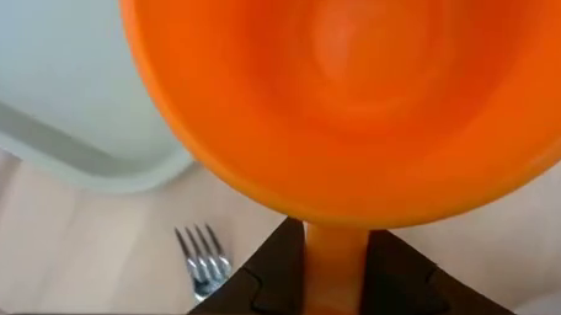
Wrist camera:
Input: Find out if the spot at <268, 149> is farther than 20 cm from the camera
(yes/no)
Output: no
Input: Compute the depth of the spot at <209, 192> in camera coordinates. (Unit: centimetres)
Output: 25.1 cm
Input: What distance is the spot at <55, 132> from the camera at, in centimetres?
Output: 25.7 cm
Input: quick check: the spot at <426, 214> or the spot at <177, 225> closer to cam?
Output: the spot at <426, 214>
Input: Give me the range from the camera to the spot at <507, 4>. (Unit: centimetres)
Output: 8.2 cm
